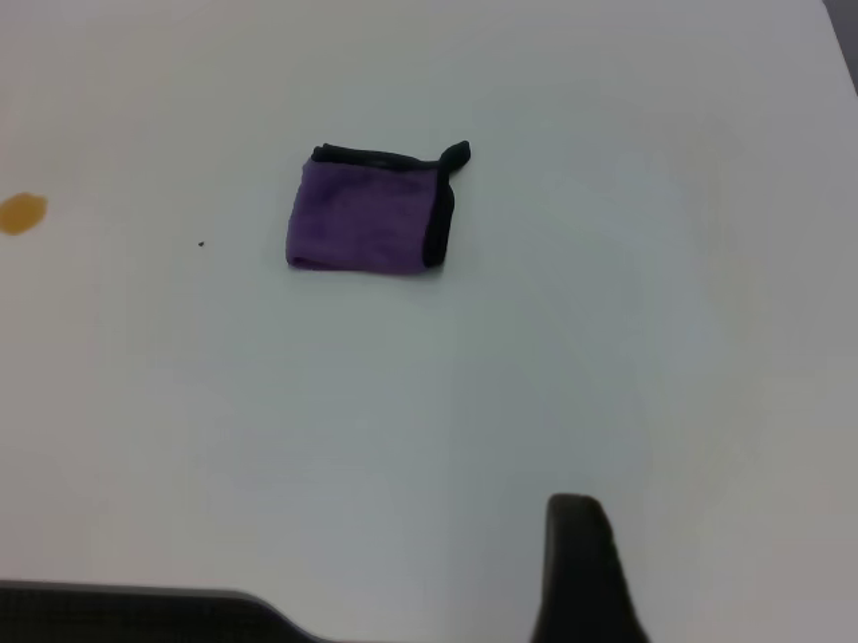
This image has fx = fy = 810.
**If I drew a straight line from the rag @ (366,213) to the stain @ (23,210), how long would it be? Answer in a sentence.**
In the real scene, the rag @ (366,213) and the stain @ (23,210) are separated by 0.252m, point to point.

